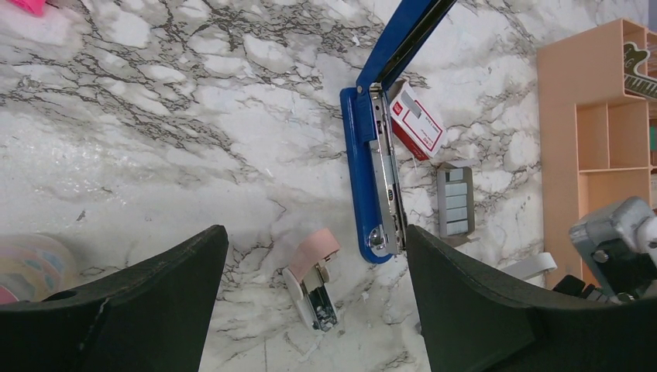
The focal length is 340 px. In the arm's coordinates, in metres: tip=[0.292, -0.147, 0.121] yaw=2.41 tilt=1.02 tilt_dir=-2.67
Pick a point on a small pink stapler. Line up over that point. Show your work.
Small pink stapler: pixel (308, 256)
Where the gripper would land: (245, 222)
Error right in the image ≈ 0.022 m
Error up in the image ≈ -0.018 m
Image right, in the arm's axes = (cos(yaw), sin(yaw)) = (cos(2.41), sin(2.41)) = (-0.744, 0.668)
Image up, in the arm's axes = (-sin(yaw), cos(yaw)) = (-0.668, -0.744)
Move = error right * image right + error up * image up = 0.022 * (-0.744, 0.668) + (-0.018) * (-0.668, -0.744) = (-0.004, 0.028) m
New position = tip + move = (0.292, -0.147) + (-0.004, 0.028) = (0.288, -0.119) m
Distance to move = sqrt((-0.004)^2 + 0.028^2) = 0.028 m
Lined up already (within 0.02 m)? 0.028 >= 0.02, so no
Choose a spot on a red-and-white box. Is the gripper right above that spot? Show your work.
Red-and-white box: pixel (418, 131)
Where the gripper would land: (245, 222)
Error right in the image ≈ 0.152 m
Error up in the image ≈ 0.079 m
Image right, in the arm's axes = (cos(yaw), sin(yaw)) = (cos(2.41), sin(2.41)) = (-0.744, 0.668)
Image up, in the arm's axes = (-sin(yaw), cos(yaw)) = (-0.668, -0.744)
Move = error right * image right + error up * image up = 0.152 * (-0.744, 0.668) + 0.079 * (-0.668, -0.744) = (-0.166, 0.043) m
New position = tip + move = (0.292, -0.147) + (-0.166, 0.043) = (0.126, -0.104) m
Distance to move = sqrt((-0.166)^2 + 0.043^2) = 0.171 m
Lined up (within 0.02 m)? 0.171 >= 0.02, so no
